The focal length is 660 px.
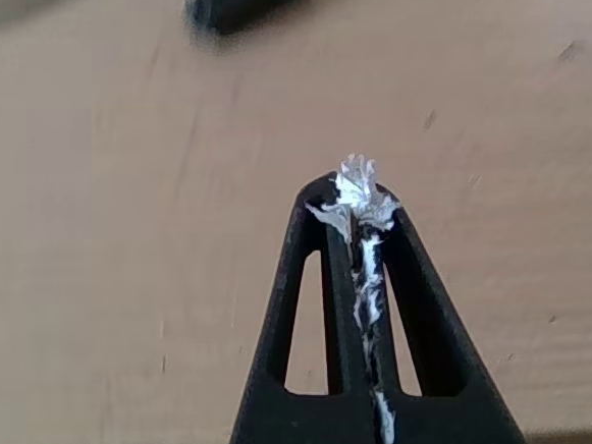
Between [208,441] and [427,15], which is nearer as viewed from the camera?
[208,441]

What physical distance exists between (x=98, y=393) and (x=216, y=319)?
5.0 cm

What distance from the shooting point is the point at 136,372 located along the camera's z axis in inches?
9.43

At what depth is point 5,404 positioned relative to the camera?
0.239 meters

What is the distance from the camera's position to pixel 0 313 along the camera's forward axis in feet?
0.845

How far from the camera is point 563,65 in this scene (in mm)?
287

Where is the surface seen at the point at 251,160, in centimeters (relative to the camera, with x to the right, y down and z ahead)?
(-1.9, -2.6, 27.9)

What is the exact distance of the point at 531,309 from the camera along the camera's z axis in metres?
0.235

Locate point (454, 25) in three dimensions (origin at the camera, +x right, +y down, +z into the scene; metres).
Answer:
(0.073, -0.090, 0.305)

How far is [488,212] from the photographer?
255 mm

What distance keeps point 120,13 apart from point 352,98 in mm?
131

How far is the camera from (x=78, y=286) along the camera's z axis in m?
0.259

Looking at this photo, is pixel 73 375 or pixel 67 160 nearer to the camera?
pixel 73 375

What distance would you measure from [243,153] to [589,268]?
143 mm

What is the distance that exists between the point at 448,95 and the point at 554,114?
44 mm

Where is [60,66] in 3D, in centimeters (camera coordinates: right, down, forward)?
(-11.4, -7.5, 31.8)

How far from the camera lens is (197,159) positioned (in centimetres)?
28.3

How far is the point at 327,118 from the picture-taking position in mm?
285

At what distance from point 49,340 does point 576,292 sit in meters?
0.195

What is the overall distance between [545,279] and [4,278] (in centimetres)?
21.0
